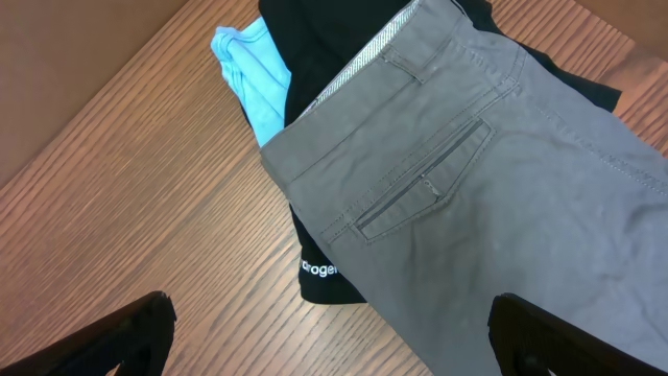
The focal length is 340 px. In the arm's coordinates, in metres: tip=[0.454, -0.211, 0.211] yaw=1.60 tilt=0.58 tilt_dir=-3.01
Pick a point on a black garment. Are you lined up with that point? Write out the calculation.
Black garment: at (334, 277)
Where the gripper would land: (345, 263)
Offset right in the image ≈ -0.010 m
Offset up in the image ≈ -0.013 m
Image right, in the arm's axes = (cos(yaw), sin(yaw)) = (cos(1.60), sin(1.60)) = (-0.029, 1.000)
Image up, in the arm's axes = (-sin(yaw), cos(yaw)) = (-1.000, -0.029)
Move = offset right × image right + offset up × image up = -0.010 × (-0.029, 1.000) + (-0.013) × (-1.000, -0.029) = (0.013, -0.010) m
Goal = tip + move = (0.454, -0.211) + (0.013, -0.010) = (0.467, -0.221) m
Distance to move = √(0.013² + (-0.010)²) = 0.016 m
Lined up (within 0.02 m)? 0.016 < 0.02, so yes
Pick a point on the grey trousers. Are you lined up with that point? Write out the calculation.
Grey trousers: at (491, 188)
Where the gripper would land: (345, 263)
Offset right in the image ≈ 0.108 m
Offset up in the image ≈ 0.057 m
Image right, in the arm's axes = (cos(yaw), sin(yaw)) = (cos(1.60), sin(1.60)) = (-0.029, 1.000)
Image up, in the arm's axes = (-sin(yaw), cos(yaw)) = (-1.000, -0.029)
Move = offset right × image right + offset up × image up = 0.108 × (-0.029, 1.000) + 0.057 × (-1.000, -0.029) = (-0.060, 0.106) m
Goal = tip + move = (0.454, -0.211) + (-0.060, 0.106) = (0.394, -0.105) m
Distance to move = √((-0.060)² + 0.106²) = 0.122 m
Lined up (within 0.02 m)? 0.122 ≥ 0.02, so no
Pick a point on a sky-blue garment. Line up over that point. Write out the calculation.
Sky-blue garment: at (251, 77)
Where the gripper would land: (345, 263)
Offset right in the image ≈ -0.091 m
Offset up in the image ≈ 0.169 m
Image right, in the arm's axes = (cos(yaw), sin(yaw)) = (cos(1.60), sin(1.60)) = (-0.029, 1.000)
Image up, in the arm's axes = (-sin(yaw), cos(yaw)) = (-1.000, -0.029)
Move = offset right × image right + offset up × image up = -0.091 × (-0.029, 1.000) + 0.169 × (-1.000, -0.029) = (-0.166, -0.096) m
Goal = tip + move = (0.454, -0.211) + (-0.166, -0.096) = (0.288, -0.307) m
Distance to move = √((-0.166)² + (-0.096)²) = 0.192 m
Lined up already (within 0.02 m)? 0.192 ≥ 0.02, so no
